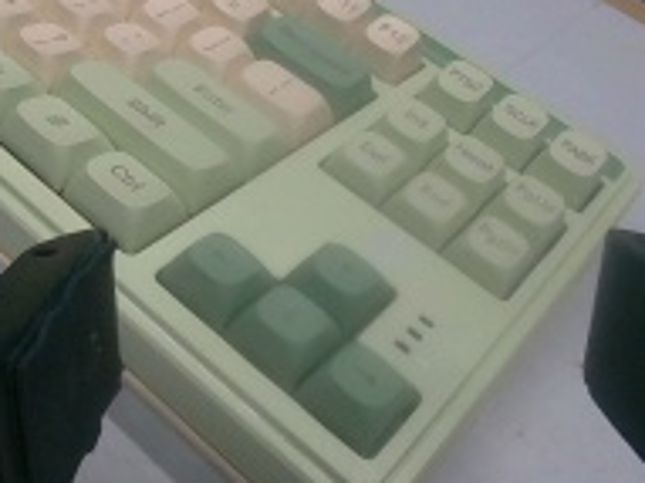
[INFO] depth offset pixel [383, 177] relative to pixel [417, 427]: 0.040 meters
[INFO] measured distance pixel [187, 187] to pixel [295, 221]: 0.027 meters
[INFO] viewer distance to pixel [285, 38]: 0.211 meters
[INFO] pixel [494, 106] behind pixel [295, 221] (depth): 0.047 meters
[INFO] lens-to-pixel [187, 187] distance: 0.168 meters
